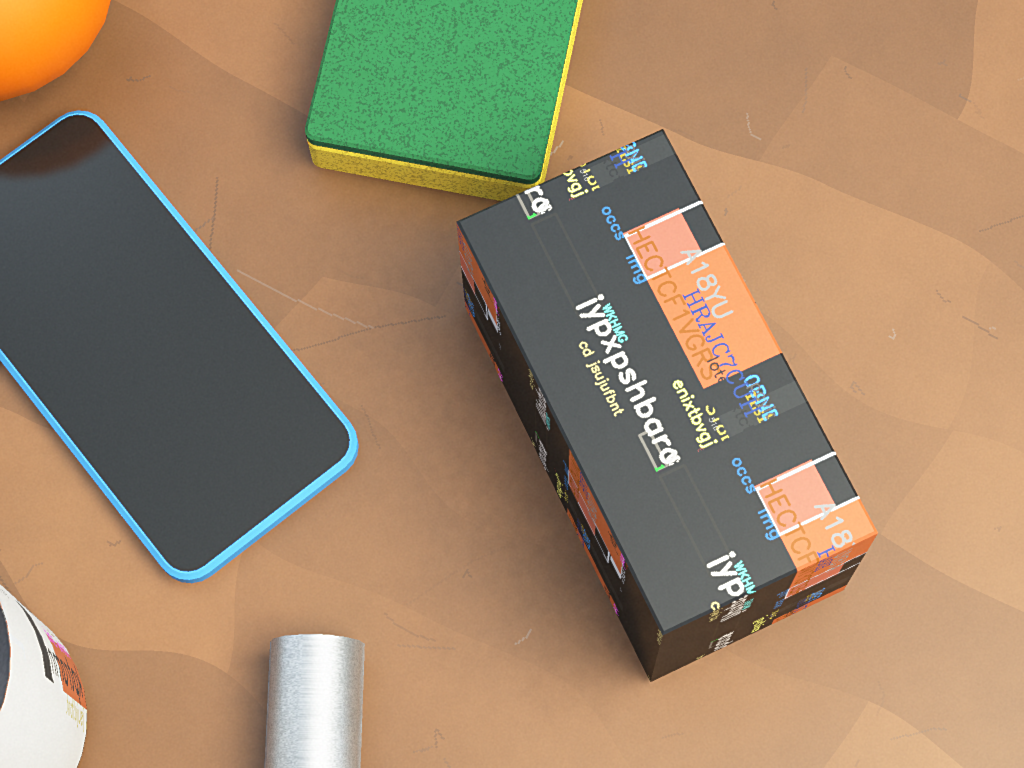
1. If you measured straight from the spot at 542,153 to the box at 660,404 with a ruler, what would you get? (Unit: cm) A rough figure will do.
Close to 11 centimetres.
2. Checking: how far is the box at 660,404 from my camera right now? (Unit: cm) A rough figure will do.
About 63 centimetres from the camera.
3. Depth to the phone at 153,355, please. (Unit: cm) A rough figure will do.
Depth: 71 centimetres.
4. How far does the spot at 320,421 sit from the phone at 153,355? (Unit: cm) A rough figure will do.
Just about 5 centimetres.
5. Camera-to-spot at 377,79 range? (Unit: cm) A rough figure will do.
Roughly 71 centimetres from the viewpoint.
6. Depth to the spot at 320,421, please. (Unit: cm) A rough figure will do.
Depth: 70 centimetres.
7. what is distance of the spot at 200,518 to the camera
(Unit: cm) A rough figure will do.
The spot at 200,518 sits about 69 centimetres away.
8. What distance is the spot at 322,575 from the camera at? (Unit: cm) A rough figure will do.
The depth is 69 centimetres.
